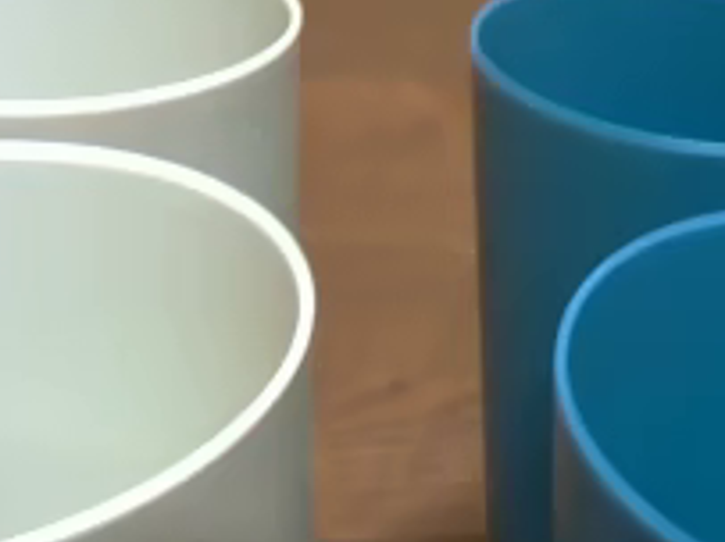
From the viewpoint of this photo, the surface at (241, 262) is one hundred eighty-two millimetres away.
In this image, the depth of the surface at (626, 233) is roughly two hundred twenty-seven millimetres.
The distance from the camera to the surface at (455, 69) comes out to six hundred twenty-six millimetres.
